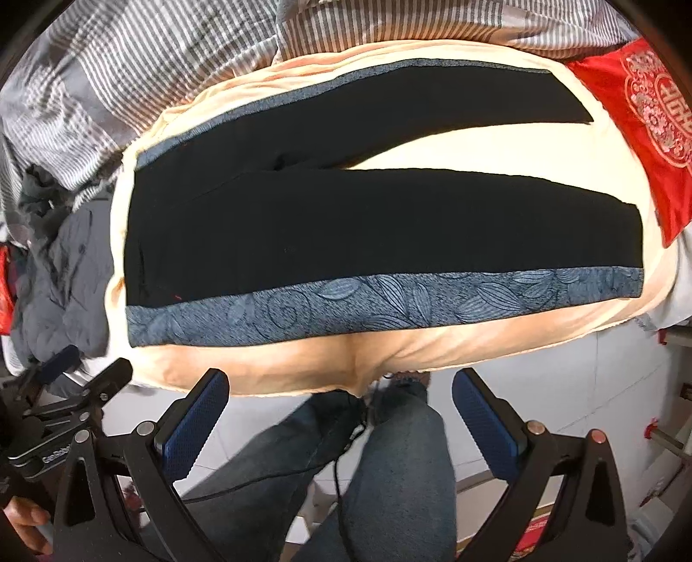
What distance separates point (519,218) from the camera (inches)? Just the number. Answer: 7.2
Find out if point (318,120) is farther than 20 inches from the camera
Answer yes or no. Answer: no
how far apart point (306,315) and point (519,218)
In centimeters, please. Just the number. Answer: 19.6
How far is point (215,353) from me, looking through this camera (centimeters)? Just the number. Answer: 23.2
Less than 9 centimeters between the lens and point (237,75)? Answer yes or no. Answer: no
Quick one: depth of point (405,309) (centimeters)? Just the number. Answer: 19.6
